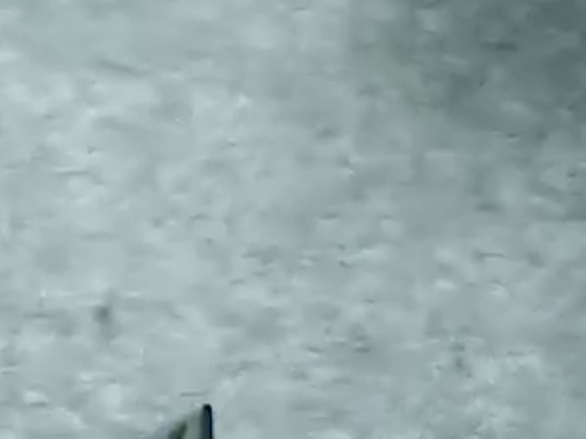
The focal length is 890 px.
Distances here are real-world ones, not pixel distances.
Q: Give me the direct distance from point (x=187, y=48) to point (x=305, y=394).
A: ~81 mm
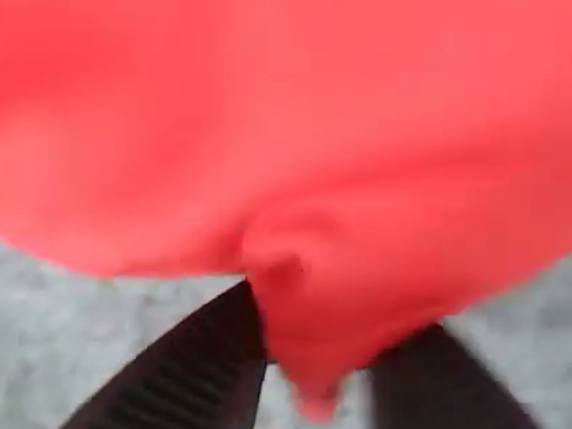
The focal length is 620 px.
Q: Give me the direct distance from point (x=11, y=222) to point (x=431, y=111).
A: ~82 mm
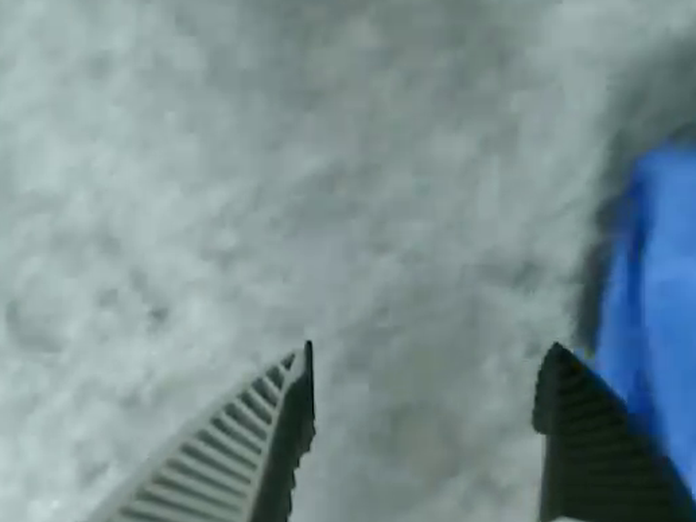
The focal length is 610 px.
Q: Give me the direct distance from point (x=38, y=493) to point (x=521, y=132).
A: ~204 mm
